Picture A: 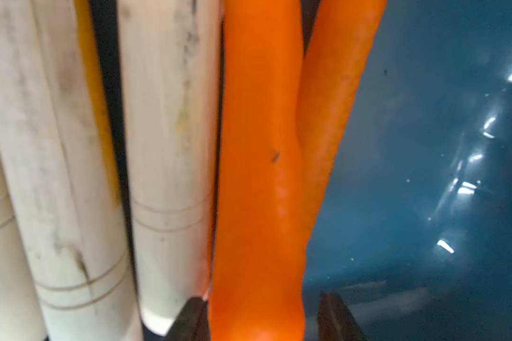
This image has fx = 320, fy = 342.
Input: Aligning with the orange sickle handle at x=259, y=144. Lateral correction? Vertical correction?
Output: Left by 0.1 inches, then up by 2.0 inches.
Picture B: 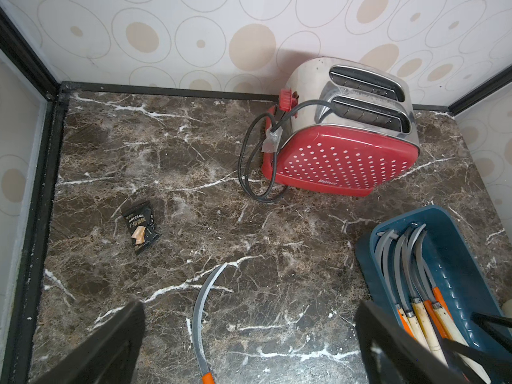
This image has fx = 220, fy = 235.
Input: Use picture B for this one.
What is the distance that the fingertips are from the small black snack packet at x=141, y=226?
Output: 13.9 inches.
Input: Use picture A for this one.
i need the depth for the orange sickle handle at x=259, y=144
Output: 3.0 inches.
